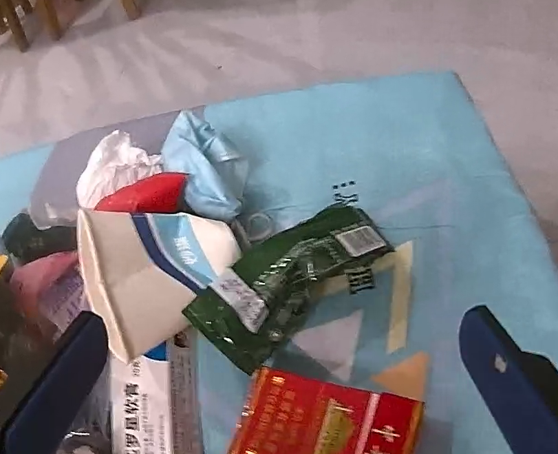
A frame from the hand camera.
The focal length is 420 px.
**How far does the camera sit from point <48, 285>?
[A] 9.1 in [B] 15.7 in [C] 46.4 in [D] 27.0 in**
A

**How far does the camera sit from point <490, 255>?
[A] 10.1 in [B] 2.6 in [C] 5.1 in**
A

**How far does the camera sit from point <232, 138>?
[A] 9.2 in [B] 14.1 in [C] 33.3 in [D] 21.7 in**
B

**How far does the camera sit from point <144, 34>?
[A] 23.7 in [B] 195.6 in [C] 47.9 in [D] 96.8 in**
C

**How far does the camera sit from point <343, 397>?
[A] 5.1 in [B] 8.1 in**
B

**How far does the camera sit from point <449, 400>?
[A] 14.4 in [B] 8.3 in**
B

